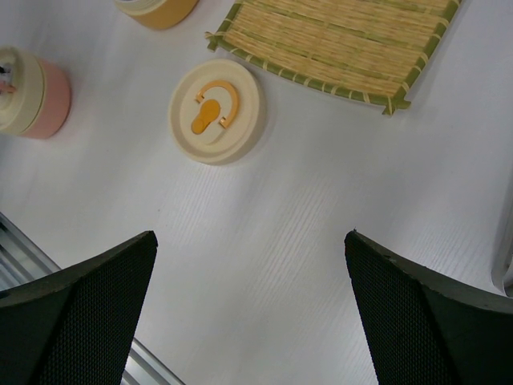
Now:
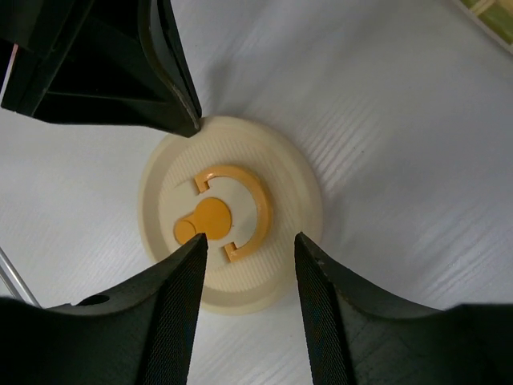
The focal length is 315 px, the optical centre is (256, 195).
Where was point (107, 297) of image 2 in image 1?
on the gripper
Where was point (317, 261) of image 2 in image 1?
on the gripper
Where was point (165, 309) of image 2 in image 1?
on the gripper
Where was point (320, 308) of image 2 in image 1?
on the gripper
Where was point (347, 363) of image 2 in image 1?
on the gripper
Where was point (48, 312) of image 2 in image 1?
on the gripper
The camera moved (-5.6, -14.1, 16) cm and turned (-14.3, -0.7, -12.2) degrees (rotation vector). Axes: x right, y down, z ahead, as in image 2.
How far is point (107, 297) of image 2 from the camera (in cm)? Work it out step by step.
Match in image 1: it moves with the camera, so can't triangulate
Estimated depth ≈ 7.5 cm
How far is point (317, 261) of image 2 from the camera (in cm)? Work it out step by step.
Match in image 1: it moves with the camera, so can't triangulate
Estimated depth ≈ 10.5 cm
